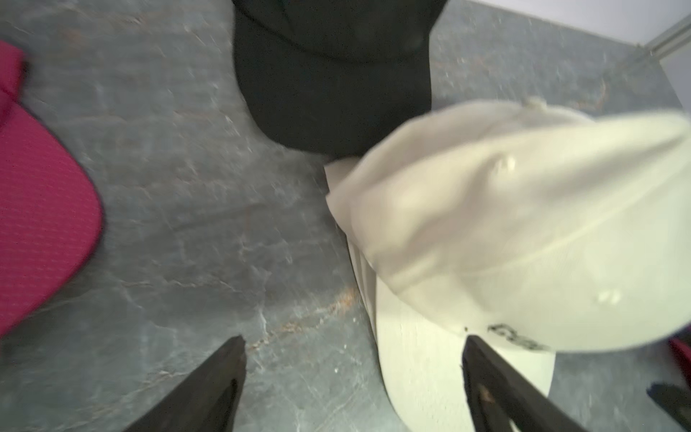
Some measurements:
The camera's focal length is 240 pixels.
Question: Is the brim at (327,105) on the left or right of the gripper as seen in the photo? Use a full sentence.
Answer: To center on the brim at (327,105), the arm must translate left.

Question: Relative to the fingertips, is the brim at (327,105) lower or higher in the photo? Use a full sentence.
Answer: In the photo, the brim at (327,105) appears higher than the fingertips.

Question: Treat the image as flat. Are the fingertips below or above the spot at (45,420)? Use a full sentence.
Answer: In the image, the fingertips are above the spot at (45,420).

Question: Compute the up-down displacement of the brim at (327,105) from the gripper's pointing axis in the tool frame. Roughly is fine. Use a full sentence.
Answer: For the arm to point straight at the brim at (327,105), its up/down shift in the gripper's own frame is 3 in up.

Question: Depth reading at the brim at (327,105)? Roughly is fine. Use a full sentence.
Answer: The distance from the camera to the brim at (327,105) comes out to 8 in.

